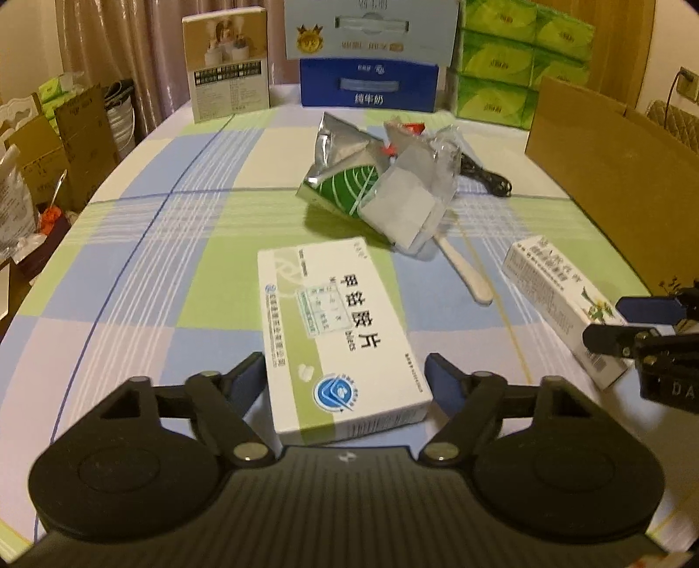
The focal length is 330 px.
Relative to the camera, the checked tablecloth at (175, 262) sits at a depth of 0.235 meters.
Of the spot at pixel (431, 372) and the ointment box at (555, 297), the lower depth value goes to the spot at pixel (431, 372).
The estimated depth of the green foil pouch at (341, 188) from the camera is 0.246 meters.
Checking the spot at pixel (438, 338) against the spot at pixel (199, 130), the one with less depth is the spot at pixel (438, 338).
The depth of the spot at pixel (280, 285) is 0.177 meters.
